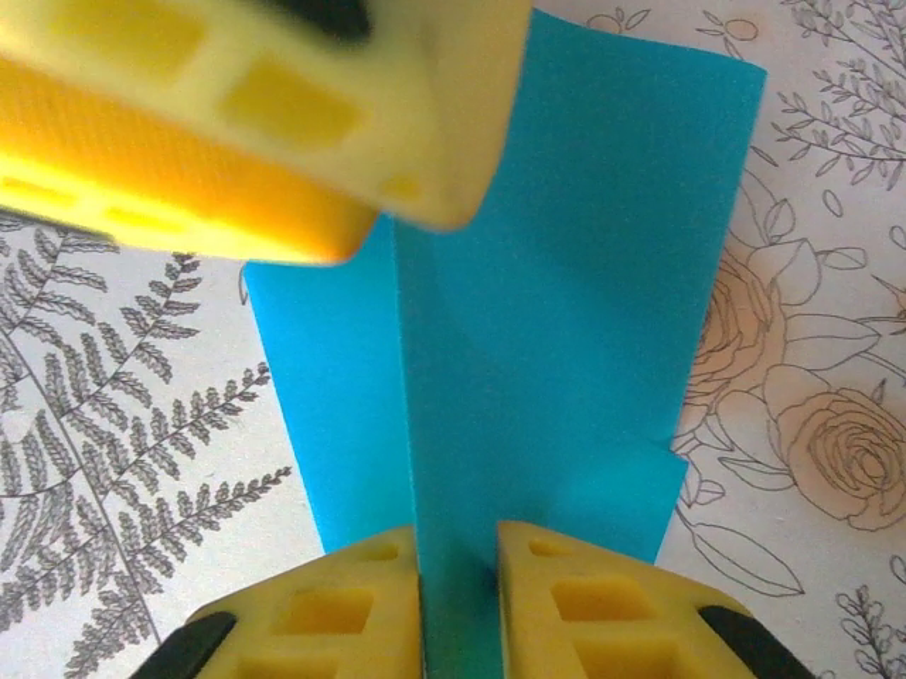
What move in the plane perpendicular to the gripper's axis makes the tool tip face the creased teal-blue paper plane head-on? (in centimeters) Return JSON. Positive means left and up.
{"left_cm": -0.5, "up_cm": 1.9}

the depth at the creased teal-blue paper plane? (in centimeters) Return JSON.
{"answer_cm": 10.9}

